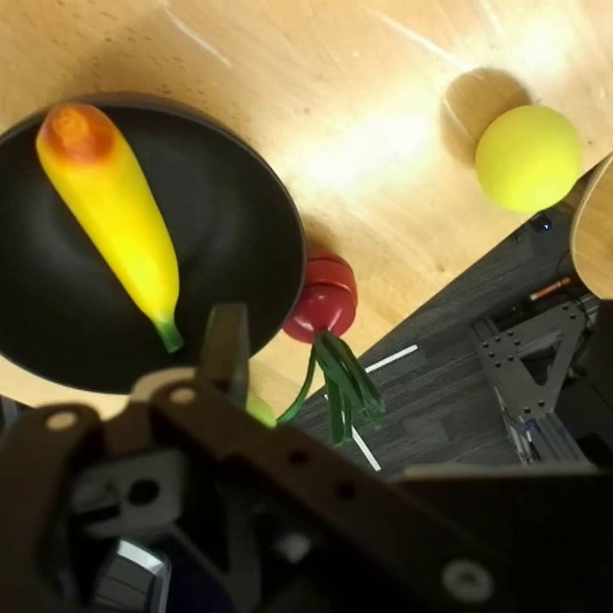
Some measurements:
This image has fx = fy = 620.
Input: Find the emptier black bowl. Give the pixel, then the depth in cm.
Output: (x=30, y=256), 32.8 centimeters
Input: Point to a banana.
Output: (x=117, y=221)
